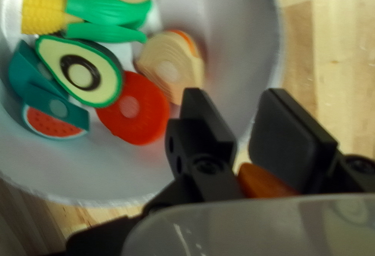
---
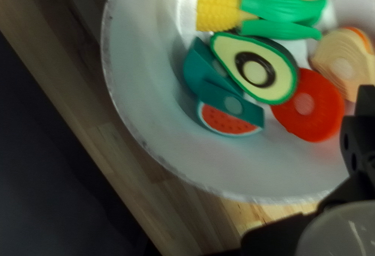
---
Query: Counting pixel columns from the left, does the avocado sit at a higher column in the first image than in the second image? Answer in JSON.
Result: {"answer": "no"}
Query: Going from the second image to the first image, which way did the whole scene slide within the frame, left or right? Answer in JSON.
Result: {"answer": "left"}
